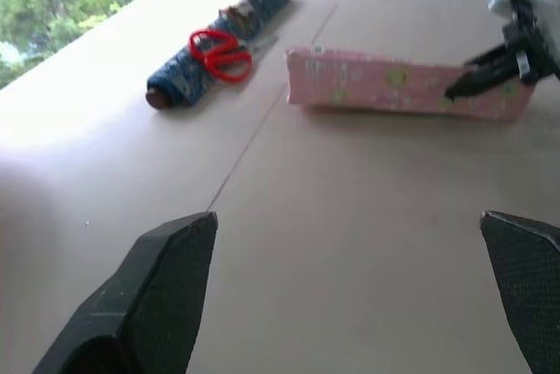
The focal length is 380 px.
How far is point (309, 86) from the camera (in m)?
0.41
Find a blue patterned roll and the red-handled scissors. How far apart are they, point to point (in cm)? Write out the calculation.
Blue patterned roll: pixel (181, 79), depth: about 46.6 cm
Red-handled scissors: pixel (231, 51), depth: about 52.2 cm
Gap across the image: about 7.5 cm
Depth gap = 52.2 - 46.6 = 5.6 cm
Distance = sqrt(gap across the image^2 + depth gap^2) = sqrt(7.5^2 + 5.6^2) = 9.4 cm
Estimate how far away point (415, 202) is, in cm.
35.2
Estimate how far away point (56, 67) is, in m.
0.60
